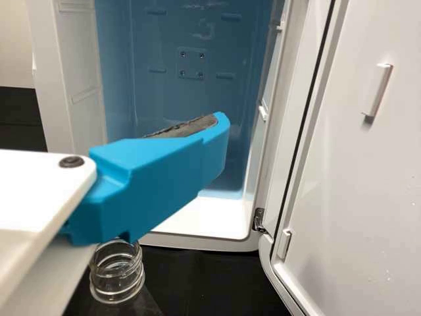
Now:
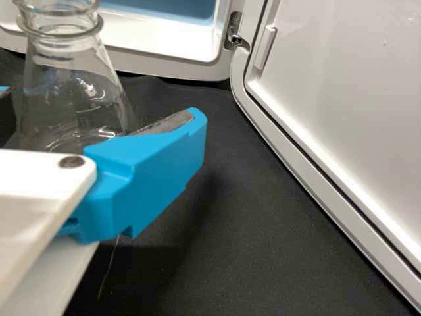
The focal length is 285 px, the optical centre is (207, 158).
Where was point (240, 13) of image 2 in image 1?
[263, 209]
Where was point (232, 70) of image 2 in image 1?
[260, 250]
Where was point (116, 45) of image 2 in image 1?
[170, 229]
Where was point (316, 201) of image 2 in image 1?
out of view
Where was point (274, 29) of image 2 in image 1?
[289, 234]
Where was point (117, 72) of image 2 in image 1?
[169, 247]
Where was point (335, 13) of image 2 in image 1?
[330, 243]
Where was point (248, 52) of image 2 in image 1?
[271, 241]
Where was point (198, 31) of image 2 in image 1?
[231, 204]
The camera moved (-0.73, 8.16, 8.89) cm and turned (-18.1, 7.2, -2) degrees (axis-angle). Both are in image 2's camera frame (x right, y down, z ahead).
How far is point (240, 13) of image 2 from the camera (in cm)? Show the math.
In image 1: (263, 209)
Lens distortion: small
Without the rotation = (263, 209) rotated by (18.1, -7.2, 2) degrees = (226, 119)
Disparity in y = 119 - 13 = 106 px
Pixels from centre = 119 - 158 = -39 px
Depth = (focal length * move down - pixels from centre * move ahead) / disparity = (285 * 8.16 - (-39) * 8.89) / 106 = (2325.6 - (-346.71)) / 106 = 2672.31 / 106 = 25.2 cm
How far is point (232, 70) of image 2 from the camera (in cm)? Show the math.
In image 1: (260, 250)
Lens distortion: small
Without the rotation = (260, 250) rotated by (18.1, -7.2, 2) degrees = (220, 157)
Disparity in y = 157 - 70 = 87 px
Pixels from centre = 157 - 158 = -1 px
Depth = (focal length * move down - pixels from centre * move ahead) / disparity = (285 * 8.16 - (-1) * 8.89) / 87 = (2325.6 - (-8.89)) / 87 = 2334.49 / 87 = 26.8 cm
